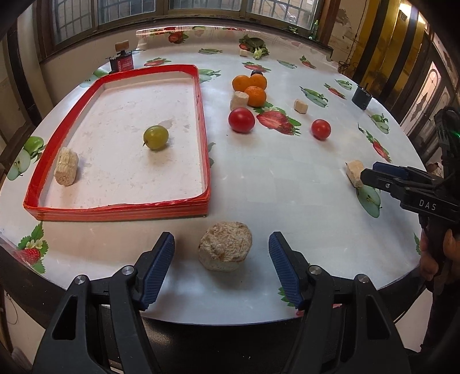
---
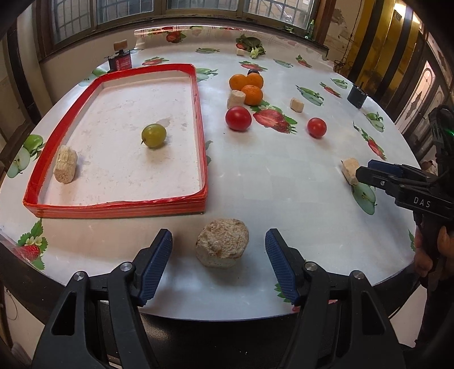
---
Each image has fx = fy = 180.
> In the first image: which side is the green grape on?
left
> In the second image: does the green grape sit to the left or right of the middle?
left
